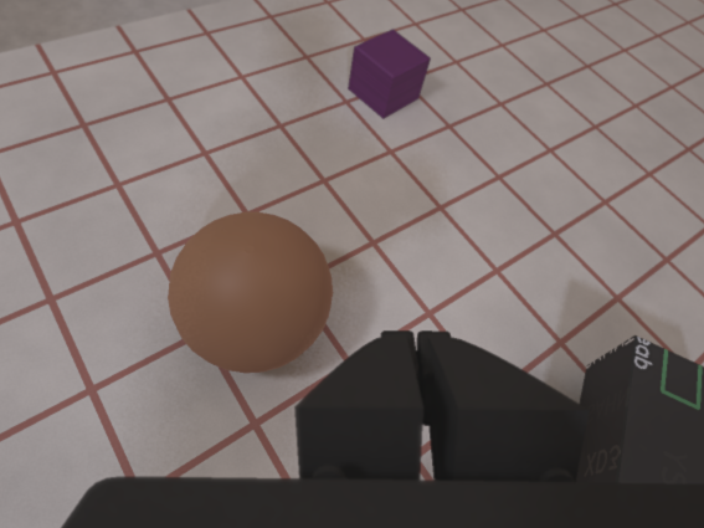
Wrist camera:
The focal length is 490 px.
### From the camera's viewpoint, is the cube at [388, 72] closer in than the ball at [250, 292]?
no

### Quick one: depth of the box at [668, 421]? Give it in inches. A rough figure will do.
about 8 inches

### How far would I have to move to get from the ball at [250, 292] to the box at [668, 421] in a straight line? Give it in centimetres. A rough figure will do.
about 17 centimetres

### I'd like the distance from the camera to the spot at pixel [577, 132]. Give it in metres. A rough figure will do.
about 0.34 metres

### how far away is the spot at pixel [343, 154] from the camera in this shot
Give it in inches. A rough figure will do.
about 12 inches

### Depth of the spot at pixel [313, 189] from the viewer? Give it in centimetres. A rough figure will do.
about 28 centimetres

